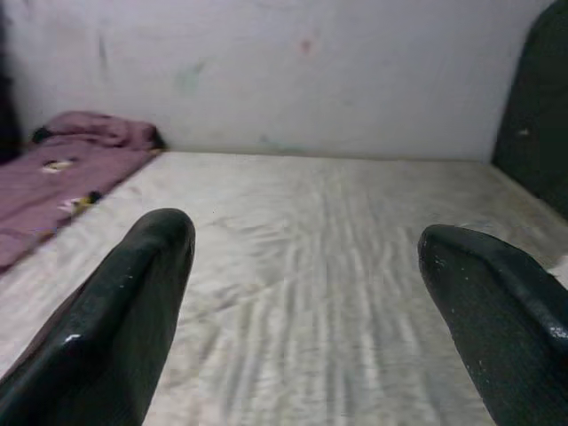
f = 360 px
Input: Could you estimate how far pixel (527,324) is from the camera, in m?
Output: 0.062
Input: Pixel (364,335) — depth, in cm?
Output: 59.8
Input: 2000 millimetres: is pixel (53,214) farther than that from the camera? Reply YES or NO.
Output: NO.
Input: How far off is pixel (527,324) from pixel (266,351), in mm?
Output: 550
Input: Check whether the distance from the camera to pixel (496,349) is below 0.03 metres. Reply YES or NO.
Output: NO.
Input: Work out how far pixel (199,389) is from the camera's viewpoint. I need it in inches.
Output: 20.0
